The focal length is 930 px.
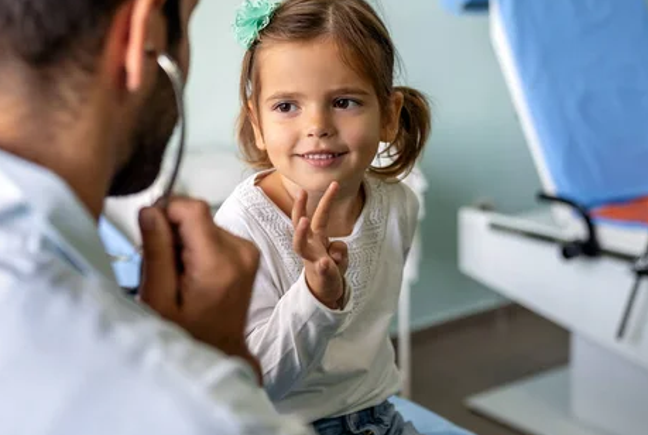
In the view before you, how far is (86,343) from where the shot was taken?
524 millimetres

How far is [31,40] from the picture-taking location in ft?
2.05

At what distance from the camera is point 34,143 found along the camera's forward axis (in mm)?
634

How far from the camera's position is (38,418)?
503 millimetres

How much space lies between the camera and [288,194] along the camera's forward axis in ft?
3.67

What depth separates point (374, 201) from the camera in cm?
117

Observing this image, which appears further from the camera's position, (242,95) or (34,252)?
(242,95)

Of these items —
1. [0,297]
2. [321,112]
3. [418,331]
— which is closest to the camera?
[0,297]

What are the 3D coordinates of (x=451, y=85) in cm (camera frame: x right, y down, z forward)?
(37, -38, 268)

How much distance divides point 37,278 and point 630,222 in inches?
66.7

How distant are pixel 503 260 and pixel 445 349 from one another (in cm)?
56

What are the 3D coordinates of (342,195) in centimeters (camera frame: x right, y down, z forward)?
(2, -3, 114)

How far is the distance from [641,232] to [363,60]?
1.11 metres

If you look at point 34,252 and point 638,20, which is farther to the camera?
point 638,20

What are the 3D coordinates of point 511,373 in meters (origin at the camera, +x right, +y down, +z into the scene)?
(0.53, 0.44, 2.66)

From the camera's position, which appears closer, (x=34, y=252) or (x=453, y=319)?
(x=34, y=252)

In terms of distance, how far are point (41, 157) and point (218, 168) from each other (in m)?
1.13

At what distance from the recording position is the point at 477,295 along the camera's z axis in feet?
9.64

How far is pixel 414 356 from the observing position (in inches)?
108

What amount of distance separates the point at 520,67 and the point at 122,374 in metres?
1.86

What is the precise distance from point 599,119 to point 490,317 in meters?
0.87

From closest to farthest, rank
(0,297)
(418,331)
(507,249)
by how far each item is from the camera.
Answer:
(0,297)
(507,249)
(418,331)

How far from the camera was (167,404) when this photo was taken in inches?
20.3
